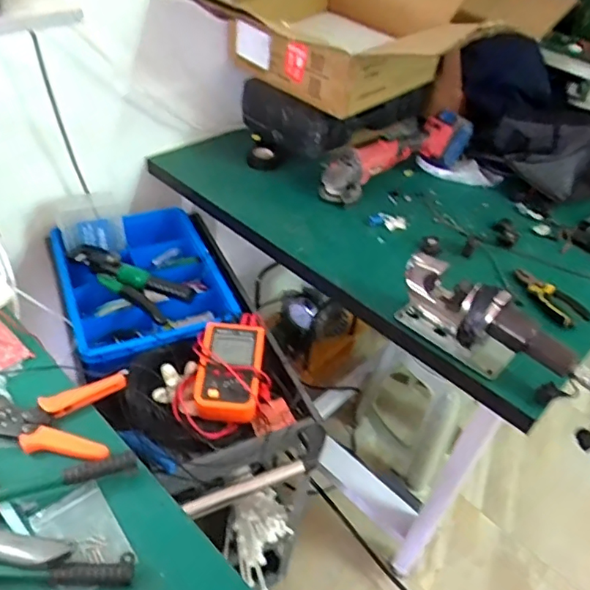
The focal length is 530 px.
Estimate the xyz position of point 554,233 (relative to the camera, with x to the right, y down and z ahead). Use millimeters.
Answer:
(610, -144, 1247)

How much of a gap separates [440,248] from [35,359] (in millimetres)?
798

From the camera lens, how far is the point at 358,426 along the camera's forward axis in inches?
72.58

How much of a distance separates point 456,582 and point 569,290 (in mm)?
943

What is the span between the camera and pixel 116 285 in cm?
105.5

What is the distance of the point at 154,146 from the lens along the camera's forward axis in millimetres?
1310

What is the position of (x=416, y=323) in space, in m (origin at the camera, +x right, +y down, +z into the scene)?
(0.215, 0.050, 0.943)

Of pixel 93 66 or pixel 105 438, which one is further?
pixel 93 66

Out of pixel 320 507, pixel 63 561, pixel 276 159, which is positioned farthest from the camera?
pixel 320 507

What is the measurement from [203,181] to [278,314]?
2.209 ft

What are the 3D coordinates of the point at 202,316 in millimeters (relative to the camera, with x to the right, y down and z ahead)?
(-187, 44, 1071)

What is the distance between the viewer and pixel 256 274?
1.72 m

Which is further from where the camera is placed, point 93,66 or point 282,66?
point 282,66

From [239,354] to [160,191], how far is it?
61.5 centimetres

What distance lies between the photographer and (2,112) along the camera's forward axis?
1.05 metres

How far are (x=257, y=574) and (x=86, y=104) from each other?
1014 millimetres

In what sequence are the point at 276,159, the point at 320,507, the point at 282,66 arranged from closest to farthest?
the point at 282,66, the point at 276,159, the point at 320,507

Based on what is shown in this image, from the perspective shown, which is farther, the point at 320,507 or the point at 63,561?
the point at 320,507

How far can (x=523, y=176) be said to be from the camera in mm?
1350

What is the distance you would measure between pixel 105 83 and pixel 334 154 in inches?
20.52

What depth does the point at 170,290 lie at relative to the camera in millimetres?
1033

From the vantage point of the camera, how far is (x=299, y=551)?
4.723 feet

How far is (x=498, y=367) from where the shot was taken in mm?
888
